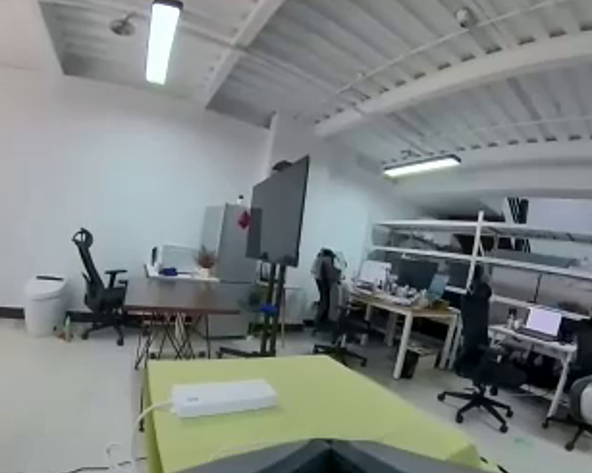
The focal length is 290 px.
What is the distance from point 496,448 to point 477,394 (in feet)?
1.845

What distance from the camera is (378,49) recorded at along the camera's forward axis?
234.7 cm

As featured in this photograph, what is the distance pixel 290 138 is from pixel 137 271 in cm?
253.5

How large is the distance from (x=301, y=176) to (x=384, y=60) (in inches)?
61.41

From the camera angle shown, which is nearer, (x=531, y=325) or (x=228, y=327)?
(x=531, y=325)

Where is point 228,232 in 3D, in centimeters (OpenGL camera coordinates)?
(-71.8, 5.2, -312.9)

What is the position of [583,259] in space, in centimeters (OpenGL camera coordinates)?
(420.7, -10.3, -317.4)

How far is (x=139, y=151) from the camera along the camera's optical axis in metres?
3.218

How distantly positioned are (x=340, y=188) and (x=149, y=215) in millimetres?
2740

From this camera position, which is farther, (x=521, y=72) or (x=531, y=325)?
(x=531, y=325)

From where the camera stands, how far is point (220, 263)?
10.121 ft

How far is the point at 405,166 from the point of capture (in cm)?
369.3

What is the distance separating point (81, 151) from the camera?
2904 mm

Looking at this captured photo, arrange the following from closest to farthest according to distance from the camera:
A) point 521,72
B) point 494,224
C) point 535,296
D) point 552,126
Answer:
point 521,72 < point 552,126 < point 494,224 < point 535,296

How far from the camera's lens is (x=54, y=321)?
2.418 metres

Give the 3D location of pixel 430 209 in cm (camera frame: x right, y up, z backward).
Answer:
(252.7, 58.5, -525.5)

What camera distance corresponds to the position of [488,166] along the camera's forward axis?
3536 millimetres

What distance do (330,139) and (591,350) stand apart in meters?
4.068

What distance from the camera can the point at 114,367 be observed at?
6.635 feet

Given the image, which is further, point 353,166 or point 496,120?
point 353,166

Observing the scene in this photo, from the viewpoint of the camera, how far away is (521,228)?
2.904 m

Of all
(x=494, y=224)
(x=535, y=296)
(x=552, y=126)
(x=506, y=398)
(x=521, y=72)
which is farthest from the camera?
(x=535, y=296)

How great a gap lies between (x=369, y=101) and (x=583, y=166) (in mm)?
2586
